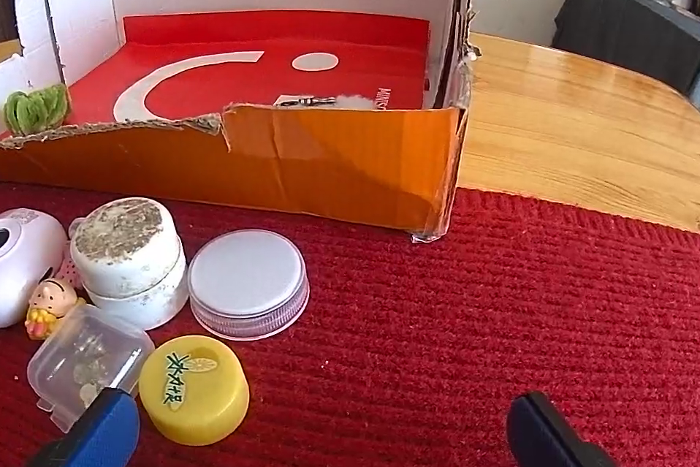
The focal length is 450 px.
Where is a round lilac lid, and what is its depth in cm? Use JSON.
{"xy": [249, 282], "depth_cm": 12.8}
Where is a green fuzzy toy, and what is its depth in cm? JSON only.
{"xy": [36, 110], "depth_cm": 19.1}
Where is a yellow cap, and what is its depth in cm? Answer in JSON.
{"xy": [193, 388], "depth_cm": 10.2}
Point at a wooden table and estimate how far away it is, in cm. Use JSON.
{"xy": [617, 128], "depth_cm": 24.1}
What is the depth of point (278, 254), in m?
0.134
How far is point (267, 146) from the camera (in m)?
0.128
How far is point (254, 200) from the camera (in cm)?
15.8
